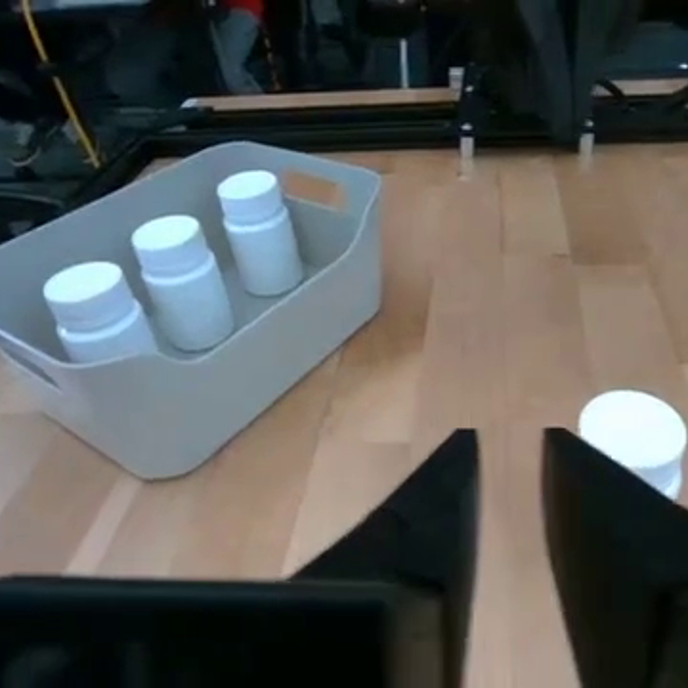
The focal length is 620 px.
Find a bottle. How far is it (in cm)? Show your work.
Pixel: (192, 312)
Edge pixels: (149, 295), (218, 272)
Size in pixels = √((218 - 149)² + (295 - 272)²) = 73 px
Physical size ≈ 3.8 cm
Distance = focal length · physical size / size in pixels = 620 · 3.8 / 73 = 32.3 cm
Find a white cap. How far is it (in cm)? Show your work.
Pixel: (251, 193)
Edge pixels: (222, 205), (279, 188)
Size in pixels = √((279 - 222)² + (205 - 188)²) = 59 px
Physical size ≈ 3.4 cm
Distance = focal length · physical size / size in pixels = 620 · 3.4 / 59 = 35.7 cm
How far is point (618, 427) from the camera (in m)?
0.210
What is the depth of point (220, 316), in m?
0.361
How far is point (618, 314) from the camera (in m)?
0.370
